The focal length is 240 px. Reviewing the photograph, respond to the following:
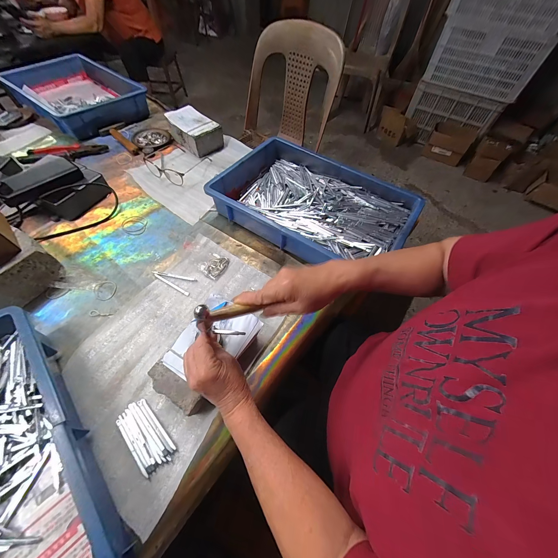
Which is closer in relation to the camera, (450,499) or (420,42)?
(450,499)

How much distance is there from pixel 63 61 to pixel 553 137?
2.33 m

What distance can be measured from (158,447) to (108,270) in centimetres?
34.2

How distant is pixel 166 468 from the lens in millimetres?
318

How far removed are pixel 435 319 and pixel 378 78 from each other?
1809 millimetres

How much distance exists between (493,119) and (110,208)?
1.83m

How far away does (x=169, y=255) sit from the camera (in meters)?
0.51

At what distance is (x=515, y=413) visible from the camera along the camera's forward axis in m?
0.16

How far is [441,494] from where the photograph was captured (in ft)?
0.53

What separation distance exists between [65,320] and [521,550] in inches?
23.34

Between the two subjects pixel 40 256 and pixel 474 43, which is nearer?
pixel 40 256

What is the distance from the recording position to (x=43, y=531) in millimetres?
277

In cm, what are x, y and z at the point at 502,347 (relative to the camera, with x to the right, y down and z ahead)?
(16.9, 5.2, 17.9)

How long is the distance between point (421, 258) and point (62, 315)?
59.9cm

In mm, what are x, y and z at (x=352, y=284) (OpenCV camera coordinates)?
(92, 7, 298)

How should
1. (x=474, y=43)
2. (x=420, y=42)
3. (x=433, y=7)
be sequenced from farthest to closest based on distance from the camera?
(x=420, y=42) → (x=433, y=7) → (x=474, y=43)

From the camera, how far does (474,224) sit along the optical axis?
1274 millimetres

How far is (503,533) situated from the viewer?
0.424 ft

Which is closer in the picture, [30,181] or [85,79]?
[30,181]

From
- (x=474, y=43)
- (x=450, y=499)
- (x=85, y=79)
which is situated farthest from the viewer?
(x=474, y=43)

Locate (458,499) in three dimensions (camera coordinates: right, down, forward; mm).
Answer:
(115, 141, 151)

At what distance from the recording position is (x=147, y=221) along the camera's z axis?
1.841ft

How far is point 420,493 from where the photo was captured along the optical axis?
0.570 feet
